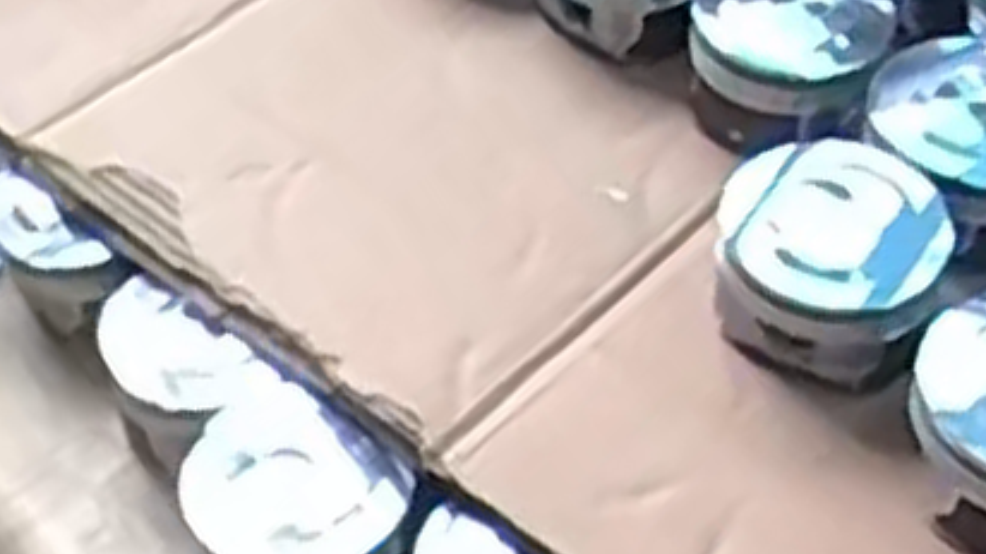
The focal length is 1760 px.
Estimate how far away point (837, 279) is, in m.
0.659
